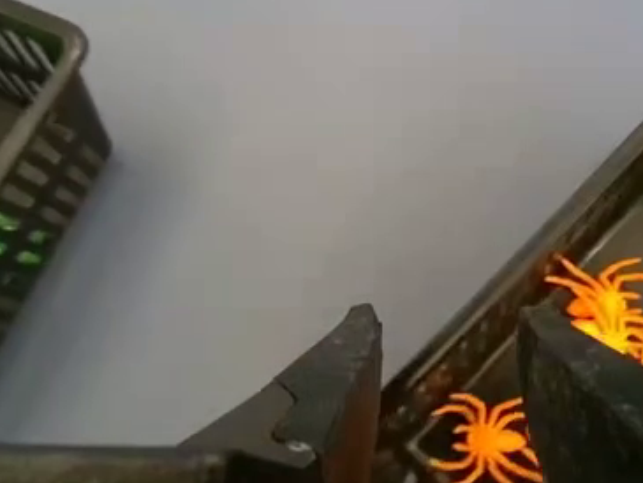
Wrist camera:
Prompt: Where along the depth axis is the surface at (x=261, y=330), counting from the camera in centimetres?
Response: Approximately 17.7 centimetres.

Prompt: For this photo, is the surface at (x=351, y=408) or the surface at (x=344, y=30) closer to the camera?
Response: The surface at (x=351, y=408).

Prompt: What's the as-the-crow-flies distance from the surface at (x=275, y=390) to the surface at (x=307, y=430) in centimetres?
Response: Approximately 1.1 centimetres.

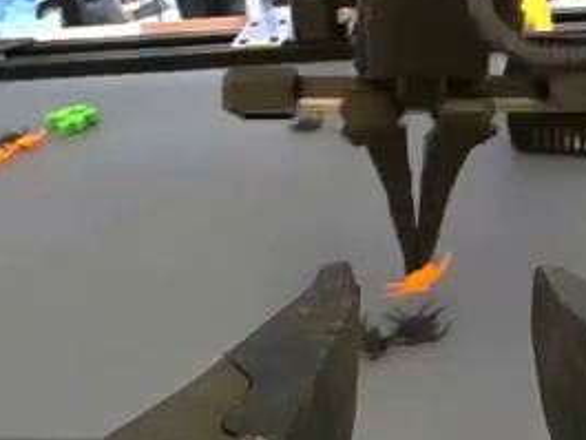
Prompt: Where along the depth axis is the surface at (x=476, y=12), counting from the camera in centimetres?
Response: Approximately 27.4 centimetres.

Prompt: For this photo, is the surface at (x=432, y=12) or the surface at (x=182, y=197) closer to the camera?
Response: The surface at (x=432, y=12).

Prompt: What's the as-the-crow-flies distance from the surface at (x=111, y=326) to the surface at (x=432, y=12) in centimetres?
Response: Approximately 23.2 centimetres.

